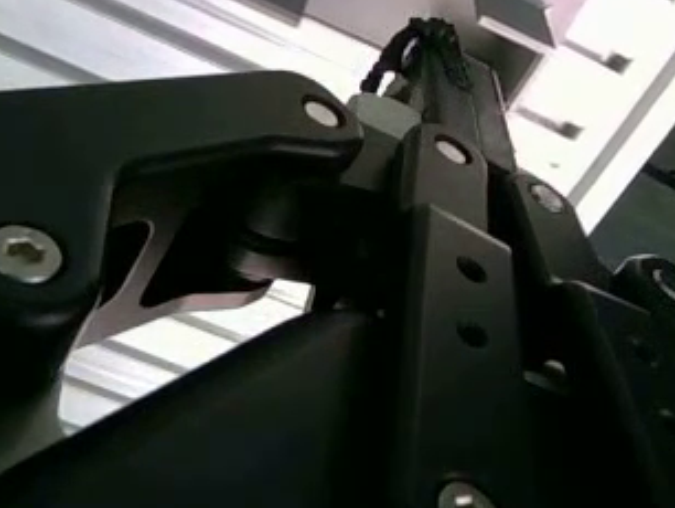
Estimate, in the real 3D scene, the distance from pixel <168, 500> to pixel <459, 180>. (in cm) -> Approximately 6.4 cm.
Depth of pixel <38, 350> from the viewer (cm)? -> That's 7.7 cm.
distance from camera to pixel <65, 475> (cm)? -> About 6.6 cm.
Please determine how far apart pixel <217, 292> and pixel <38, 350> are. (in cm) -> ~3.8 cm
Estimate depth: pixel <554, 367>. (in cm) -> 10.2 cm, roughly.
